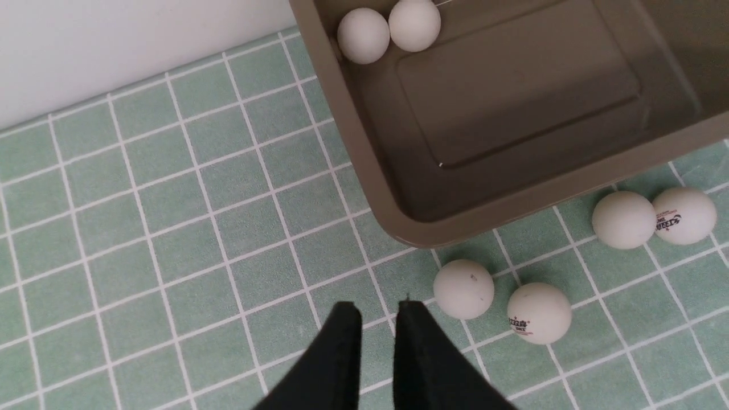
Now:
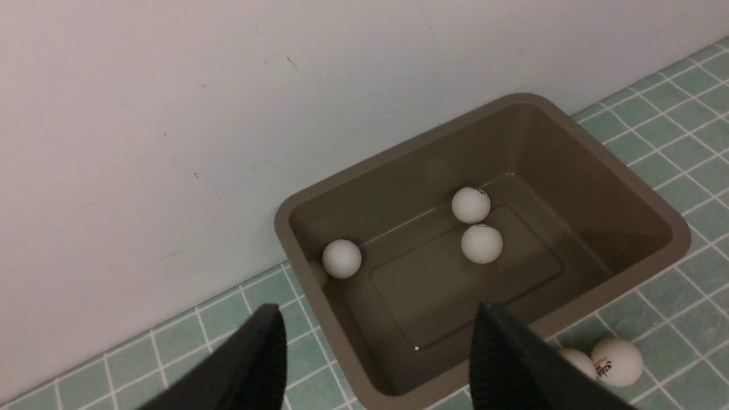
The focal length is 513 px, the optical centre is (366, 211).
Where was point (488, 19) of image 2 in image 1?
out of view
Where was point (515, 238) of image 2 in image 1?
[589, 43]
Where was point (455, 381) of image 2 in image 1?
[501, 217]
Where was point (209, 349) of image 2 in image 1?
[184, 132]
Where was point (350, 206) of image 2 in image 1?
out of view
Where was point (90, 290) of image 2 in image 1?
[17, 26]
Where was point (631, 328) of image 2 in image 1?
[703, 177]
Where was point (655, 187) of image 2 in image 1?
out of view
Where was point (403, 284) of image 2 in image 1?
[436, 84]
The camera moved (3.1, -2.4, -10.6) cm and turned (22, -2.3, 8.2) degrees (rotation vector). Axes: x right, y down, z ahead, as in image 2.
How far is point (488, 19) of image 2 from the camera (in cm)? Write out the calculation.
Match in image 1: out of view, so can't triangulate
Depth: about 44.9 cm
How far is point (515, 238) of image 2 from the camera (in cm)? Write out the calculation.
Match in image 1: (589, 43)
Lens distortion: small
Without the rotation = (589, 43) rotated by (-22, 2.3, -8.2) degrees = (588, 214)
Disparity in x = 588 - 515 = 73 px
Pixels from centre = 588 - 366 = 222 px
Depth = (focal length * move right - pixels from centre * move ahead) / disparity = (513 * 3.1 - 222 * (-10.6)) / 73 = (1590.3 - (-2353.2)) / 73 = 3943.5 / 73 = 54.0 cm
